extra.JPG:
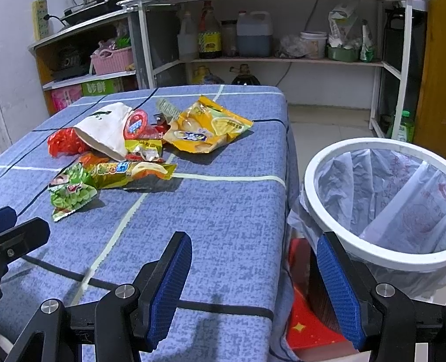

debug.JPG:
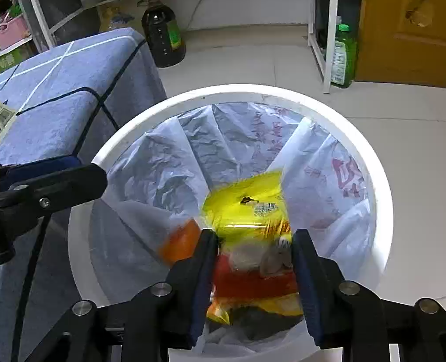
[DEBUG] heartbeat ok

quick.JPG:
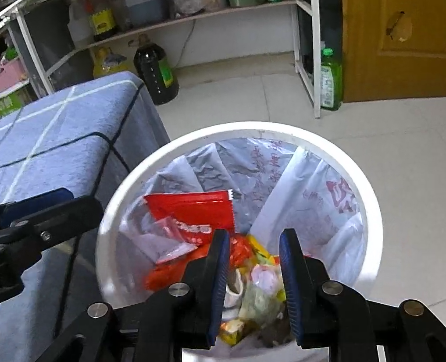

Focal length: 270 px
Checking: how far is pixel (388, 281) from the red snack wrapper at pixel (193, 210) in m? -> 0.493 metres
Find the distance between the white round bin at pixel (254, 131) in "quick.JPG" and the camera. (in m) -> 0.282 metres
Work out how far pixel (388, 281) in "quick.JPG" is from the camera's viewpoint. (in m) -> 0.487 metres
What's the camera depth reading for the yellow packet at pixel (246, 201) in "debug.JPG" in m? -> 0.113 metres
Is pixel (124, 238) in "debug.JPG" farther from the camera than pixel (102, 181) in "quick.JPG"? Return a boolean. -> false
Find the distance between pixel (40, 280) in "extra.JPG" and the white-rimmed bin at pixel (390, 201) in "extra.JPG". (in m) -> 0.471 metres
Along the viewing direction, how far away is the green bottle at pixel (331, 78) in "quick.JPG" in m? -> 0.835 metres
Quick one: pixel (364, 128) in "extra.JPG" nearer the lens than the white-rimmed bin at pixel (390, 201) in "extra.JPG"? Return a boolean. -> false
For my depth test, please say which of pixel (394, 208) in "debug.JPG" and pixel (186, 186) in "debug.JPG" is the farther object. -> pixel (394, 208) in "debug.JPG"
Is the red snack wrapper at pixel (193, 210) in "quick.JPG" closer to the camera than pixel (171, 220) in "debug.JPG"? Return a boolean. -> true
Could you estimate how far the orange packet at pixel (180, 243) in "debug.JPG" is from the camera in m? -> 0.240 metres
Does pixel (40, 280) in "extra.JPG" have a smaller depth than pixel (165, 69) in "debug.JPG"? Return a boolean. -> true
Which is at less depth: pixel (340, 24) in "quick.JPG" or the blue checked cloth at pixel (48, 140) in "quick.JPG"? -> the blue checked cloth at pixel (48, 140) in "quick.JPG"
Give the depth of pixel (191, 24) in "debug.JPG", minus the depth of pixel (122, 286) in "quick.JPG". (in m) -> 0.913 metres
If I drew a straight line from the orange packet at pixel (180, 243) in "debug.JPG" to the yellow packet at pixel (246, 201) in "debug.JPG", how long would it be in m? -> 0.145 metres
